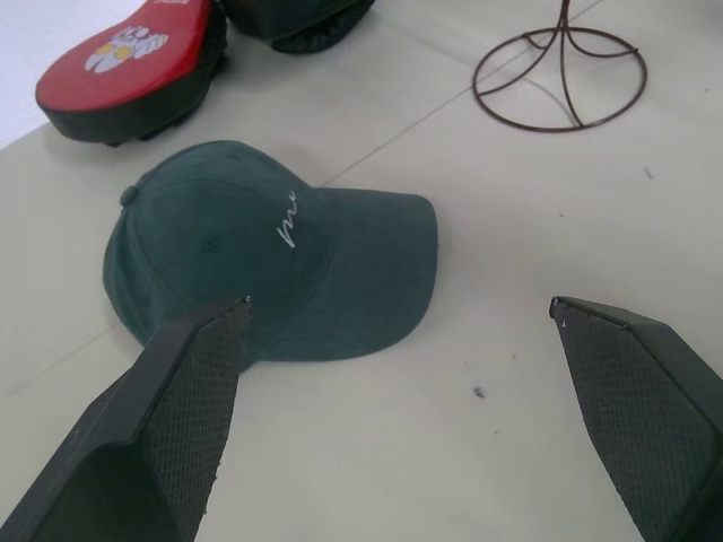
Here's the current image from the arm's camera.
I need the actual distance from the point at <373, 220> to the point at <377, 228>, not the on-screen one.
0.3 in
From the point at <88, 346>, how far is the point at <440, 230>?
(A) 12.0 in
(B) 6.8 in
A
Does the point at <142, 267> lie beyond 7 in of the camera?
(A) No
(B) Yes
B
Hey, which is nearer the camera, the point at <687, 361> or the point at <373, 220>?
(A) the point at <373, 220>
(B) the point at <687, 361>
B
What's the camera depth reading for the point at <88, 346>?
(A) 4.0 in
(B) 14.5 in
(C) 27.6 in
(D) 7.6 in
B
